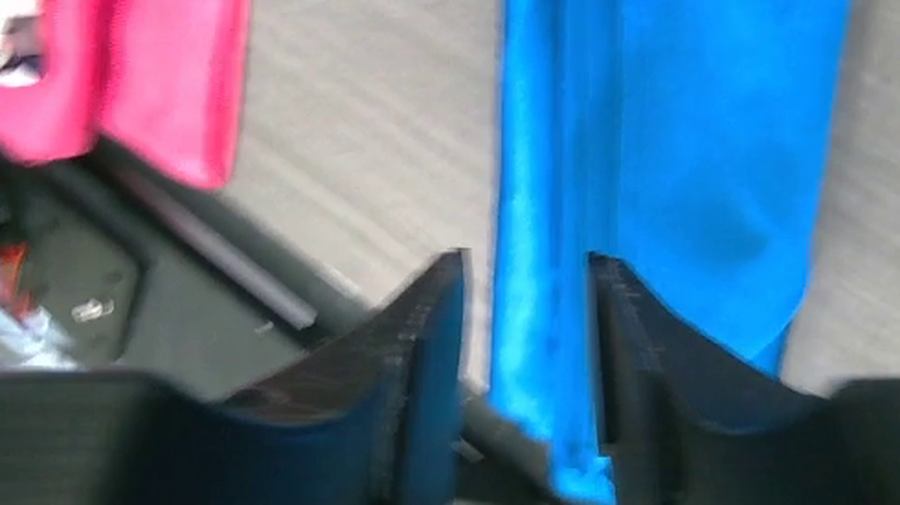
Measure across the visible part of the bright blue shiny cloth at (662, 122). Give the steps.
Actual size ≈ 9.0 cm
Edges: (501, 117), (826, 129)
Size in the image = sqrt((826 - 501)^2 + (129 - 117)^2) = 325 px
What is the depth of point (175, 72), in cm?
26.7
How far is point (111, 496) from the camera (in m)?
0.033
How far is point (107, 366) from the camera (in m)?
0.339
